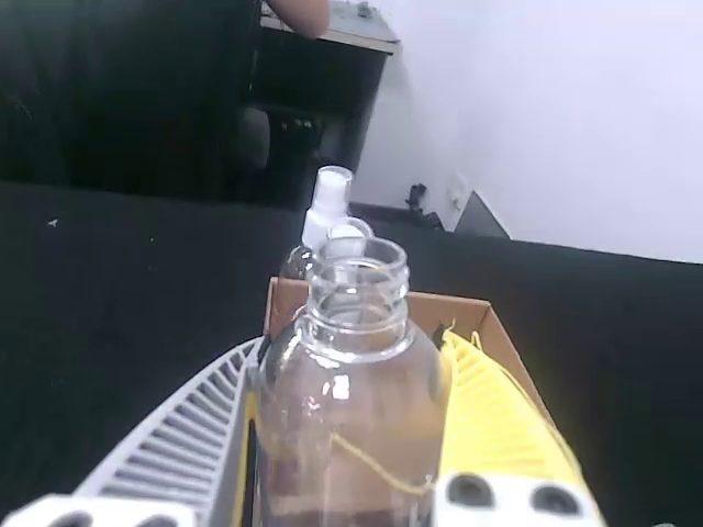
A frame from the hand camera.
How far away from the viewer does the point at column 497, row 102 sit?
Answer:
125.7 centimeters
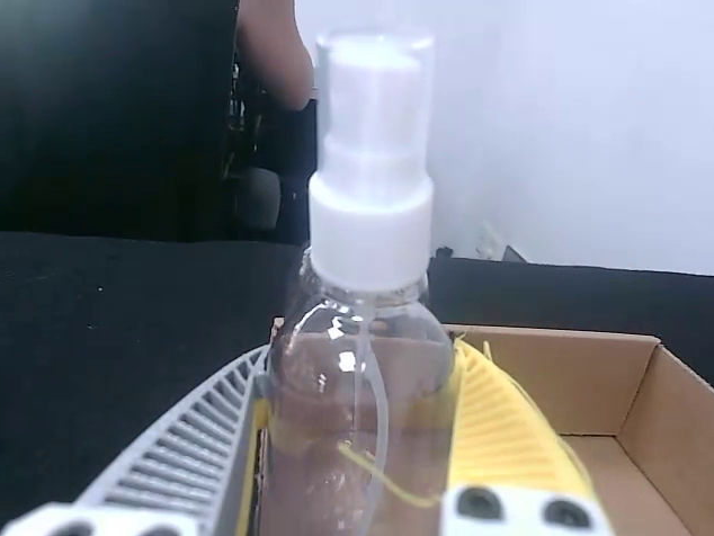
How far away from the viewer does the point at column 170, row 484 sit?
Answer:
8.1 centimeters
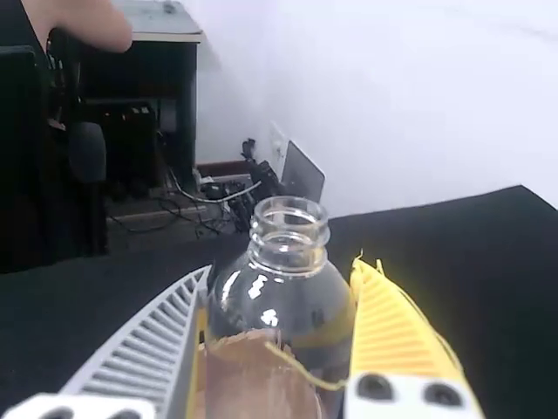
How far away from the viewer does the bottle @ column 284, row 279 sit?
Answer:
11.0 centimeters
